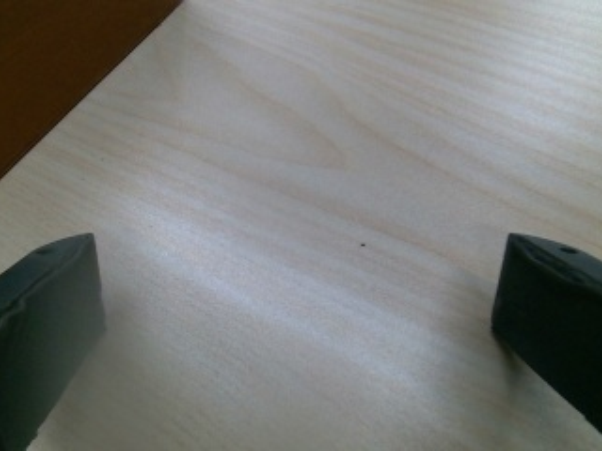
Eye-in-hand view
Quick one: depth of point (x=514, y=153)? 126 millimeters
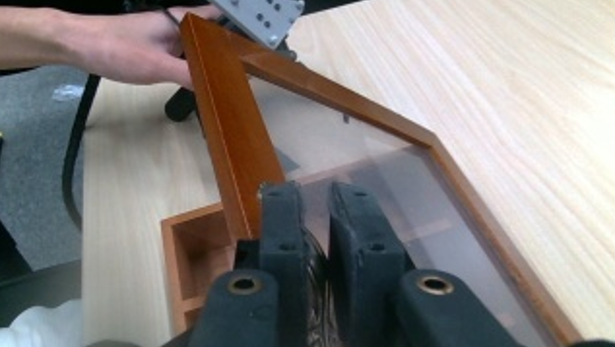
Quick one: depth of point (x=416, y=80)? 431 millimeters
